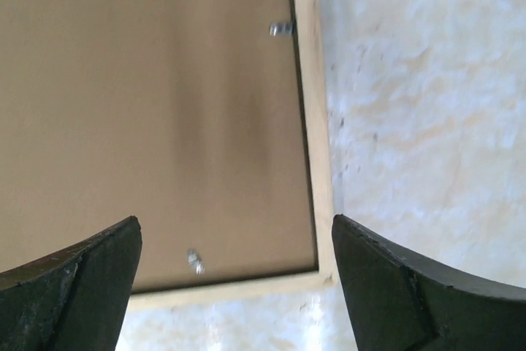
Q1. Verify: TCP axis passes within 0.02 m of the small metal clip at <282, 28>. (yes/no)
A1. no

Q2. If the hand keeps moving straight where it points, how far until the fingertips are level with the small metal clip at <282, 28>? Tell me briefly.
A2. Looks like 0.142 m.

